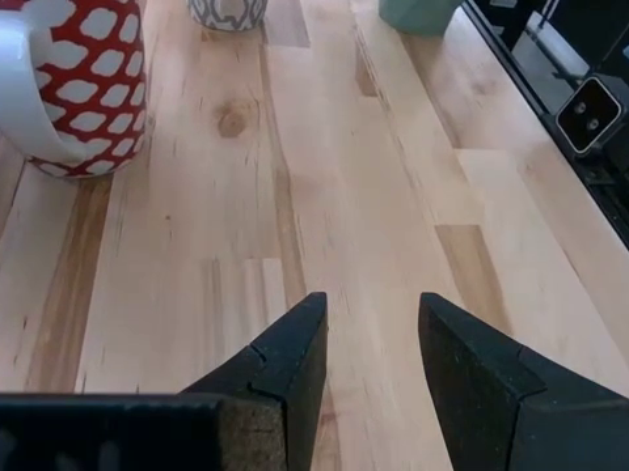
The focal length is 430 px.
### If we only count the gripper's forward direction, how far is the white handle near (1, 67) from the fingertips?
roughly 5.6 cm

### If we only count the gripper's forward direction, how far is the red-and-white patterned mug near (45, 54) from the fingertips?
roughly 7.9 cm

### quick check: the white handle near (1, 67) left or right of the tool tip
left

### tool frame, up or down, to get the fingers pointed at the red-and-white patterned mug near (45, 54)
up

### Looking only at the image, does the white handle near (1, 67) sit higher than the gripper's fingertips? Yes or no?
yes

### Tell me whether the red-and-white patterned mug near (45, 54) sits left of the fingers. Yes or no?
yes

